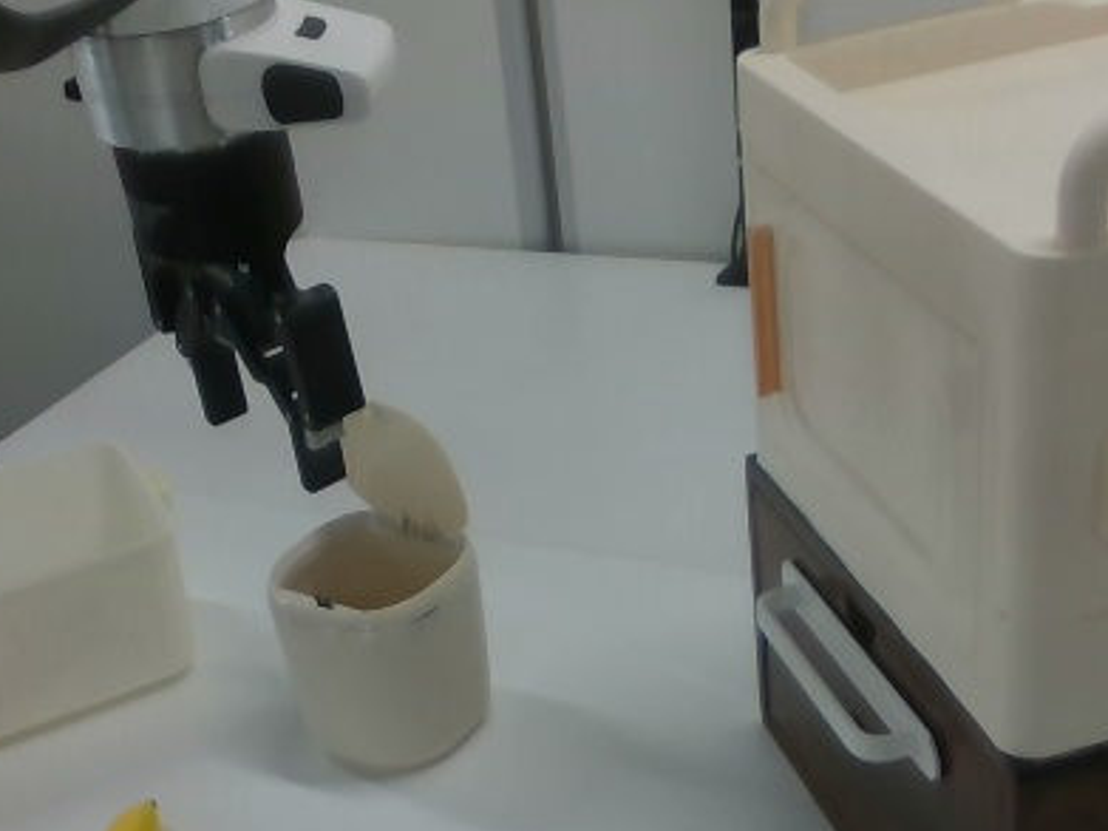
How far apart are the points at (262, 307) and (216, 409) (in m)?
0.12
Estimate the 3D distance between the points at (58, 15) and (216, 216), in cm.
12.8
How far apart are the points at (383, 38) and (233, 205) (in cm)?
9.3
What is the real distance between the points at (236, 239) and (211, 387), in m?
0.13
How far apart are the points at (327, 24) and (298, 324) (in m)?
0.12
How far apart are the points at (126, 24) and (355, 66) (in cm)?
9.1
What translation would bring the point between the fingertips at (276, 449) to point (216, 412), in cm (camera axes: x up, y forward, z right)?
2.1, 2.2, -3.3
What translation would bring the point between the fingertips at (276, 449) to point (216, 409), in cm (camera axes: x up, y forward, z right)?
2.2, 2.2, -3.3
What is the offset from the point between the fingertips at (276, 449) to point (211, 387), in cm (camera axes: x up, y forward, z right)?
3.2, 1.4, -3.4
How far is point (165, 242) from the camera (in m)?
0.74
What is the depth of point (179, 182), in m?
0.72
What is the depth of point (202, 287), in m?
0.79
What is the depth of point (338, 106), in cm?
69.6
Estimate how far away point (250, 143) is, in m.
0.73
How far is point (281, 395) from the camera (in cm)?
77.2
